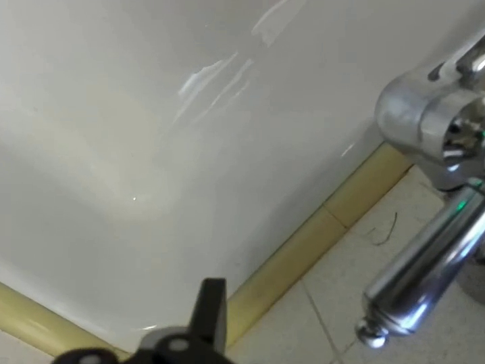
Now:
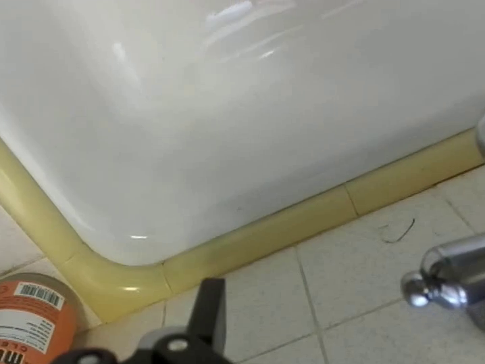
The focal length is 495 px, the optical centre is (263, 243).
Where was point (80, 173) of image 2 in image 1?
[90, 288]
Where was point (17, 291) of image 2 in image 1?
out of view
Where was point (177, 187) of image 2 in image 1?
[181, 265]
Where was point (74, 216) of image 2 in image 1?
[98, 328]
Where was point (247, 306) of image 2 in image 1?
[273, 353]
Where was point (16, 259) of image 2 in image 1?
out of view
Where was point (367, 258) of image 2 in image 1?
[364, 267]
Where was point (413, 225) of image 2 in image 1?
[397, 219]
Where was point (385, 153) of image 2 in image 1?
[349, 162]
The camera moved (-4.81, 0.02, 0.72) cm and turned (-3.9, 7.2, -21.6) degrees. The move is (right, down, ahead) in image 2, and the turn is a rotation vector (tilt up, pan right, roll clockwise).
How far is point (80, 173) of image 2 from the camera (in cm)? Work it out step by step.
Match in image 1: (90, 288)
Lens distortion: small
Without the rotation = (90, 288) rotated by (3.9, -7.2, 21.6) degrees = (20, 174)
Parallax in x = 20 − 80 = -60 px
Pixels from centre = 20 − 263 = -243 px
Depth = (focal length × move right − pixels from centre × move ahead) / parallax = (495 × (-4.81) − (-243) × 0.72) / (-60) = (-2380.95 − (-174.96)) / (-60) = -2205.99 / (-60) = 36.8 cm
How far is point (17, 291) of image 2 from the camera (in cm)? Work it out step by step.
Match in image 1: out of view, so can't triangulate
Depth by eye ≈ 33.1 cm
